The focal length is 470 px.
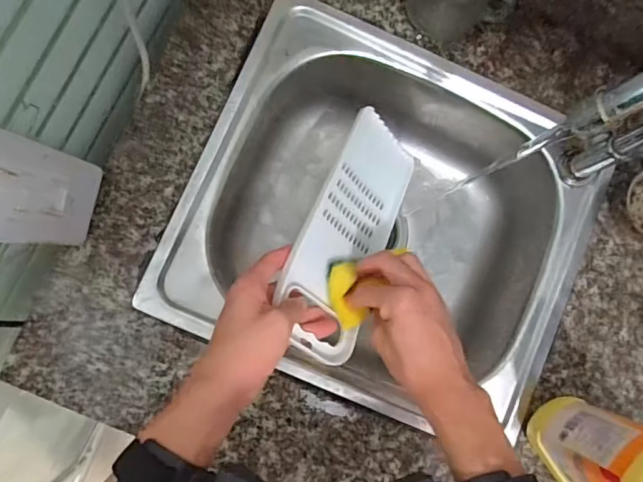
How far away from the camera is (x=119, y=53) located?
0.464 meters

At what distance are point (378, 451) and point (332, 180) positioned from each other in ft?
0.890

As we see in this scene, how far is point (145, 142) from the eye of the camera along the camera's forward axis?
0.470 metres

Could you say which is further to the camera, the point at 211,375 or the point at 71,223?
the point at 71,223

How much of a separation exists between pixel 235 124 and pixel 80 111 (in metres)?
0.145

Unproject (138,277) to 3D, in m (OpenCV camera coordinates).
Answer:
(-0.177, 0.035, 0.455)

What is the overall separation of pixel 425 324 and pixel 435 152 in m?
0.309

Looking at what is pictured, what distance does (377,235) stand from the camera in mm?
497

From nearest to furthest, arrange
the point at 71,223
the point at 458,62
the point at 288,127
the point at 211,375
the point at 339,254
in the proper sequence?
1. the point at 211,375
2. the point at 71,223
3. the point at 339,254
4. the point at 458,62
5. the point at 288,127

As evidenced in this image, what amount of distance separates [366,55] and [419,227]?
23.2 cm

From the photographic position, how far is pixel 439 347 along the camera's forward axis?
0.367 m

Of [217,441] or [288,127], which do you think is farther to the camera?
[288,127]

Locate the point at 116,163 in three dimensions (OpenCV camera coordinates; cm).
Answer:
(-20.2, -7.7, 46.3)

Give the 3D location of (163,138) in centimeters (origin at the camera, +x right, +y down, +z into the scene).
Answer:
(-15.9, -10.3, 47.1)

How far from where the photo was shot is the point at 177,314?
1.492 feet

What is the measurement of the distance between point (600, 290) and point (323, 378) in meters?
0.306

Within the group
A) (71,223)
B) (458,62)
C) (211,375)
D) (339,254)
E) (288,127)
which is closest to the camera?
(211,375)

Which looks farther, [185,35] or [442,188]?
[442,188]

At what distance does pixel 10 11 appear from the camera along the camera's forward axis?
318 mm

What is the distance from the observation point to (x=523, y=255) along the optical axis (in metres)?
0.559

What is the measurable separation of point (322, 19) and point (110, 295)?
35.2 cm

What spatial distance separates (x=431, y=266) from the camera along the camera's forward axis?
0.611 meters

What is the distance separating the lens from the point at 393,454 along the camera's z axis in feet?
1.518
